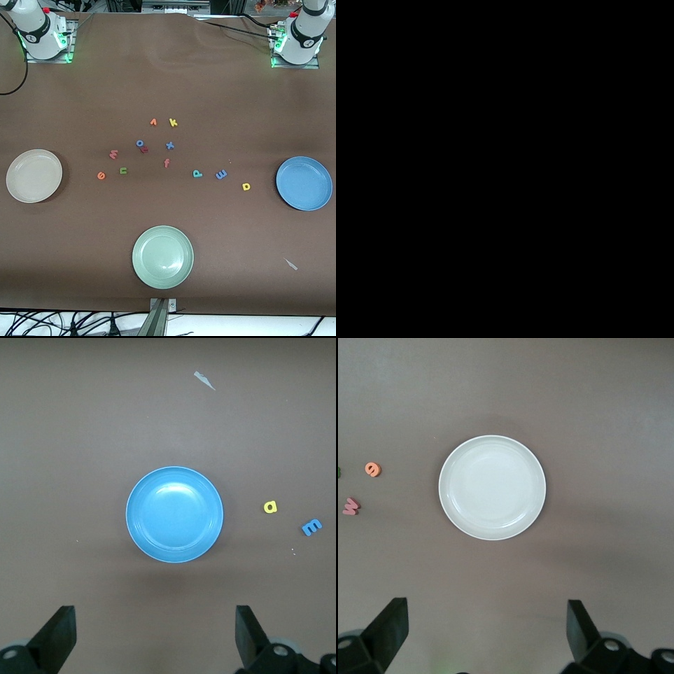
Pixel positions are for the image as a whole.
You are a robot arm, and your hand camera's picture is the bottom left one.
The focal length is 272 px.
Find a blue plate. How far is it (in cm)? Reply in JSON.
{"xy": [174, 514], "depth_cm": 56.9}
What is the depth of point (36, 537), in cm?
59.0
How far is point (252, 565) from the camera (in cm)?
58.0
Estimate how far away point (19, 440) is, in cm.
57.2
